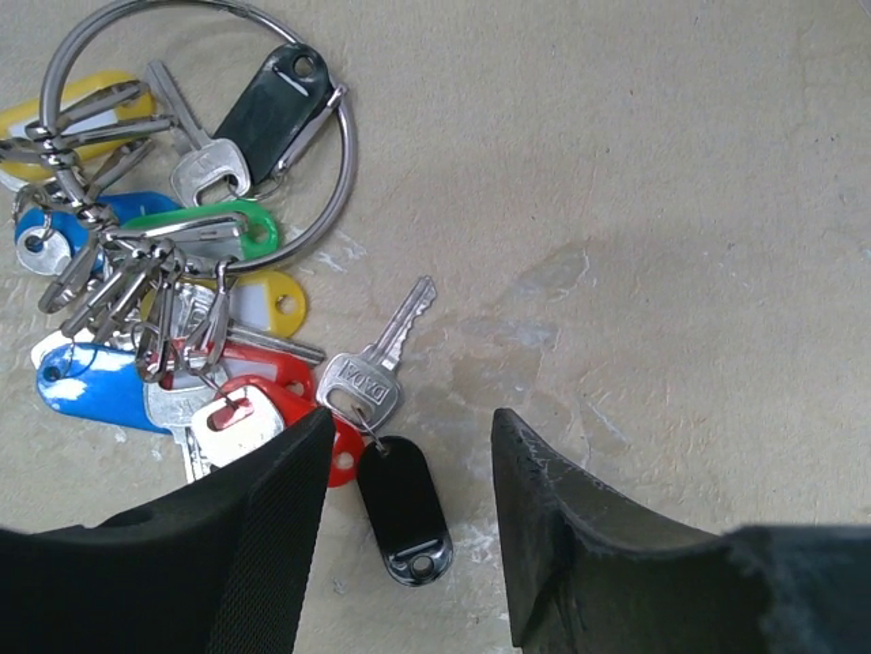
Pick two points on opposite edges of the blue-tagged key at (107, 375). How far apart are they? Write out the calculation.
True size ≈ 2.2 cm
Edges: (99, 421), (113, 349)
Apparent size = √((113 − 99)² + (421 − 349)²) = 73 px
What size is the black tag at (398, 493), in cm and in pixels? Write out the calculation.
True size ≈ 4.8 cm
Edges: (381, 439), (428, 581)
Apparent size = √((428 − 381)² + (581 − 439)²) = 150 px
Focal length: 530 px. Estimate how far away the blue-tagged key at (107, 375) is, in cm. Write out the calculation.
Depth = focal length × true size / apparent size = 530 × 2.2 / 73 = 16.0 cm
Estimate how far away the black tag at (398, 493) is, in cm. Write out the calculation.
Depth = focal length × true size / apparent size = 530 × 4.8 / 150 = 17.0 cm
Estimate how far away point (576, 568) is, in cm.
6.2
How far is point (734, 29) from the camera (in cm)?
18.6
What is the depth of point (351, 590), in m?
0.17
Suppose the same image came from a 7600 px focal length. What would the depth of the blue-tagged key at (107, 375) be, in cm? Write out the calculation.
Depth = focal length × true size / apparent size = 7600 × 2.2 / 73 = 229.0 cm
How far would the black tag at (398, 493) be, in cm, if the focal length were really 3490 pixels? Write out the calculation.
Depth = focal length × true size / apparent size = 3490 × 4.8 / 150 = 111.7 cm
